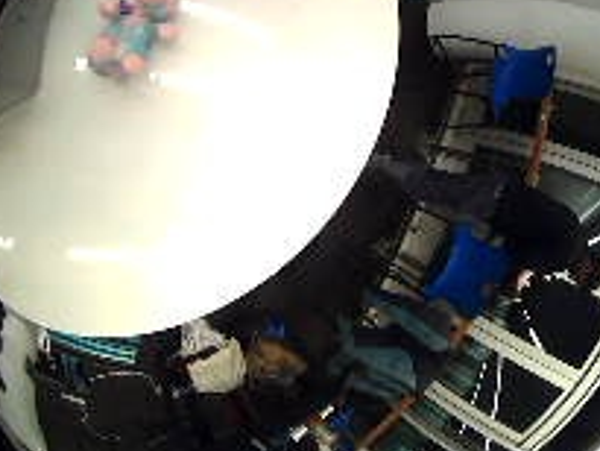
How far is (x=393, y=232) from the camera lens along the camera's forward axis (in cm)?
213.8

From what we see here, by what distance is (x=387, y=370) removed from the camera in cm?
105.5

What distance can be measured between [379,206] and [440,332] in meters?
1.146

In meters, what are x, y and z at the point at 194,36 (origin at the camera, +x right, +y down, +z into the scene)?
(-0.157, -0.251, 0.223)

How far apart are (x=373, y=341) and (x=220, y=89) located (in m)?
1.392

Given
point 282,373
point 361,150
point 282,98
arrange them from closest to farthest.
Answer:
1. point 282,98
2. point 361,150
3. point 282,373

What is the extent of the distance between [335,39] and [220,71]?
0.223 meters

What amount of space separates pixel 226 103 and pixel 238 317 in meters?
1.410

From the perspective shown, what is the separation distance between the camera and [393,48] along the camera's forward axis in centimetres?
38.6

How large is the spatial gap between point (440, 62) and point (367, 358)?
2.627m

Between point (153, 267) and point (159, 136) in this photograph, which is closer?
point (159, 136)

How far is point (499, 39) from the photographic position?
796mm

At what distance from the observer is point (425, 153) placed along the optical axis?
199.3cm

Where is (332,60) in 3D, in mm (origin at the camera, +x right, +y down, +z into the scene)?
(50, -304, 337)

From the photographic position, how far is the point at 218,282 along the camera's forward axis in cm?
40.7

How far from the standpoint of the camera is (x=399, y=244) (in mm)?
2026

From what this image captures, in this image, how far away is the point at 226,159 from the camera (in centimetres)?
32.9

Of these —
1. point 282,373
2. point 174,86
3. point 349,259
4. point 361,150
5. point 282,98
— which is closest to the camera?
point 174,86

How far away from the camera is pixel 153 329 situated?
367mm

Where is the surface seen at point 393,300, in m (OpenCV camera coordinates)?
(0.578, 0.484, 1.280)

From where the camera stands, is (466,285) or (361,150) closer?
(361,150)

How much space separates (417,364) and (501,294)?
2.472 ft

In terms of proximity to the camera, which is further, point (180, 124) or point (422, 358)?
point (422, 358)
